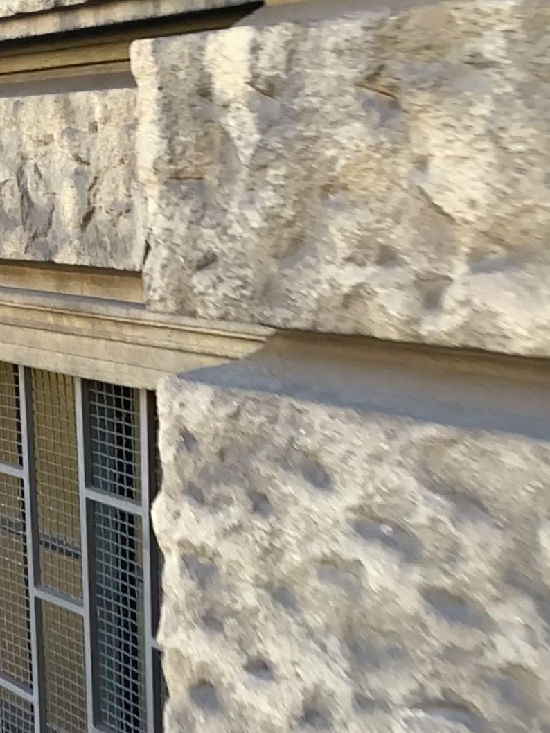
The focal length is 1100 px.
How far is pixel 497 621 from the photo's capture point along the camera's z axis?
0.85m

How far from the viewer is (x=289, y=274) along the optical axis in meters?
0.95

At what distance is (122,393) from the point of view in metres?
2.01

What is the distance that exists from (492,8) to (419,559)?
418 millimetres

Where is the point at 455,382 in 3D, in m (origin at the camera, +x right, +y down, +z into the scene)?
(0.15, 0.01, 0.92)

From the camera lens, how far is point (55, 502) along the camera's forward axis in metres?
2.12

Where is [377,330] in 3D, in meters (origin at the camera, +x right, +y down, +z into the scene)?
(0.08, -0.03, 0.88)

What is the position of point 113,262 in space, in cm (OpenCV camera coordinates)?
(-24, -15, 161)

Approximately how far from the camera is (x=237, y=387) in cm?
101

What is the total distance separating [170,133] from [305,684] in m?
0.51

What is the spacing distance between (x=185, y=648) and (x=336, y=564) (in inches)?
9.6

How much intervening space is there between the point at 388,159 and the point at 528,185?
0.12 m

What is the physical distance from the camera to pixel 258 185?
37.7 inches

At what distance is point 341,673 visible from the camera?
965 mm

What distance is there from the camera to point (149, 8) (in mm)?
1463

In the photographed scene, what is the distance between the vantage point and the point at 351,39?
0.87m
